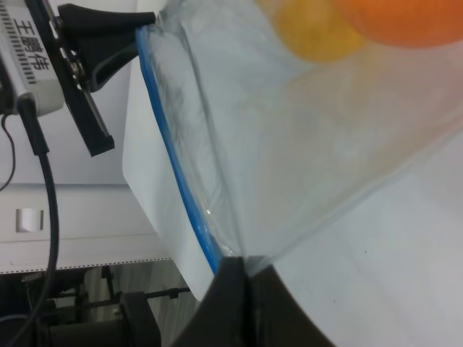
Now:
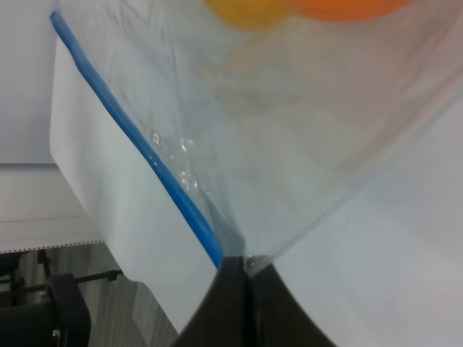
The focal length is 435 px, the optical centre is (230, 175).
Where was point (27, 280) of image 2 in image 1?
[91, 294]
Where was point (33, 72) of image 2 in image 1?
[108, 98]
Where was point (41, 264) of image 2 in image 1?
[105, 279]
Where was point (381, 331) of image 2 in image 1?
out of view
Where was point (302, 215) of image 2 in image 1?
[387, 244]
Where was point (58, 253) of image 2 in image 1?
[121, 269]
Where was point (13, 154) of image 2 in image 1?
[87, 174]
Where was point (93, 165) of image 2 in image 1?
[164, 187]
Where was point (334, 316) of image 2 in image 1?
out of view
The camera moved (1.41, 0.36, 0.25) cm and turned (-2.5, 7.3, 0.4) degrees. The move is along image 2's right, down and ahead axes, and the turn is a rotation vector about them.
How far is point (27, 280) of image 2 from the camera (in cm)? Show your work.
Same point in image 1: (91, 294)
Lens distortion: small
Without the rotation = (91, 294) rotated by (2.5, -7.3, -0.4) degrees = (30, 280)
Shift in x = 30 − 27 = 3 px, too small to triangulate
Estimated depth ≈ 313.1 cm
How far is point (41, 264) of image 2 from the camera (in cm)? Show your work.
Same point in image 1: (105, 279)
Lens distortion: small
Without the rotation = (105, 279) rotated by (2.5, -7.3, -0.4) degrees = (45, 265)
Shift in x = 45 − 41 = 4 px, too small to triangulate
Estimated depth ≈ 280.7 cm
